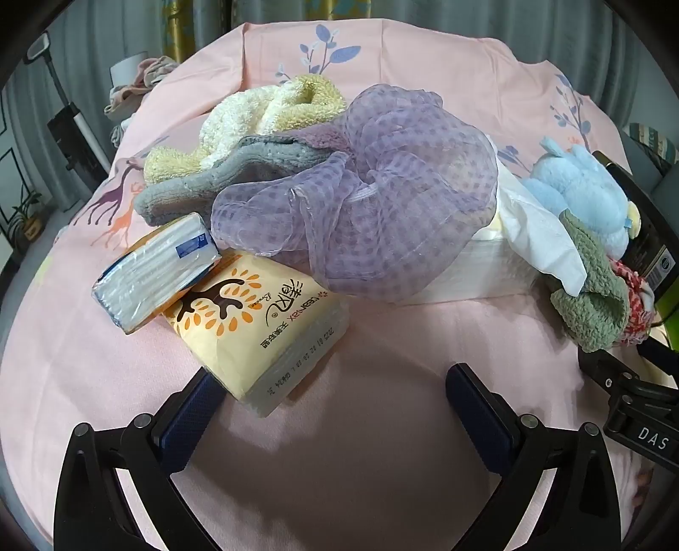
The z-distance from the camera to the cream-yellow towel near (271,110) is 11.3 cm.
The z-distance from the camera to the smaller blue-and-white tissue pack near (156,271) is 8.4 cm.
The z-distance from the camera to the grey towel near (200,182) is 10.6 cm.
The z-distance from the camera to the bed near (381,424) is 9.3 cm.
